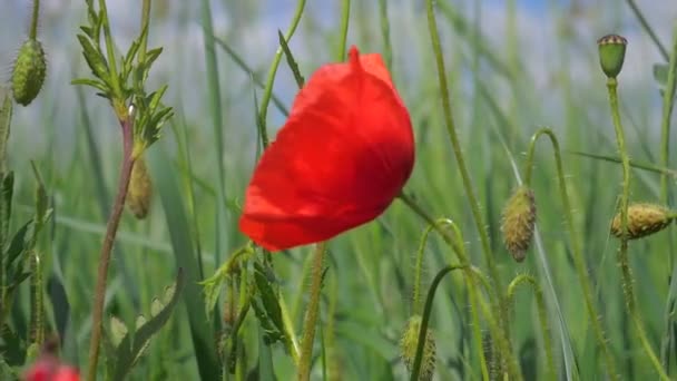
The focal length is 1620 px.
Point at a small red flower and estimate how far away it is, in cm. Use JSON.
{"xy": [331, 158], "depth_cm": 39.4}
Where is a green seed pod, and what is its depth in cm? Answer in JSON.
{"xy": [519, 222], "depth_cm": 45.2}
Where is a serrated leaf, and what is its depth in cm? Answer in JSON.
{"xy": [267, 306], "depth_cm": 46.0}
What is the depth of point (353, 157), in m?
0.40
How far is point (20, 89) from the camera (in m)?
0.45
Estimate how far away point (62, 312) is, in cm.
47.6
